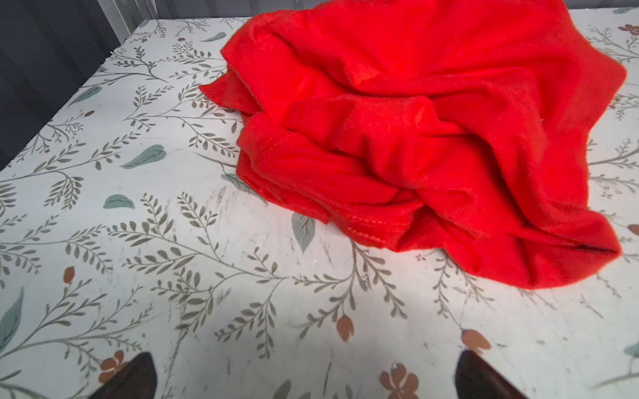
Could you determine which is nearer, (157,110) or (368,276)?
(368,276)

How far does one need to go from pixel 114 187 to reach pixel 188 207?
60 millimetres

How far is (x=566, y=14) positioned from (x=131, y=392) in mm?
233

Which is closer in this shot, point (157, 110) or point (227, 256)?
point (227, 256)

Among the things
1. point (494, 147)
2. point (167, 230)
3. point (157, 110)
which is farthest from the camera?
point (157, 110)

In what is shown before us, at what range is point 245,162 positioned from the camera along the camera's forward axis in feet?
0.627

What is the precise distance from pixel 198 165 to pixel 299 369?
14.1 cm

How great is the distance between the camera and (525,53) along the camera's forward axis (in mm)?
146

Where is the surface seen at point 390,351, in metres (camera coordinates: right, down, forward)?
(0.031, 0.063, 0.136)

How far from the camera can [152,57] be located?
29.7cm

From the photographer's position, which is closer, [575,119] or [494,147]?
[494,147]

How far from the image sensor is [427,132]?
0.444 feet

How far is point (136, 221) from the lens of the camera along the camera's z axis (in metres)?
0.182

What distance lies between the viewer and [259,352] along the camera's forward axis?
0.137 meters

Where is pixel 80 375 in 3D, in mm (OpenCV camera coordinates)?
(-110, 76, 133)

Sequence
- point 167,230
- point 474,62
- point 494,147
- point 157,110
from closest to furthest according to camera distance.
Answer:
1. point 494,147
2. point 474,62
3. point 167,230
4. point 157,110

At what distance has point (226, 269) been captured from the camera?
0.161 metres

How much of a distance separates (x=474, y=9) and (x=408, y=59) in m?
0.035

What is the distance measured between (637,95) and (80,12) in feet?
1.691

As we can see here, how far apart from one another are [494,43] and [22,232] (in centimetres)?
28.8

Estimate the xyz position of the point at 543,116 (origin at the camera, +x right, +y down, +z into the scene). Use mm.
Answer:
(107, -38, 150)

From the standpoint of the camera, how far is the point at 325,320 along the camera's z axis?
0.144 metres

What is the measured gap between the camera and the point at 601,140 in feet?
0.668
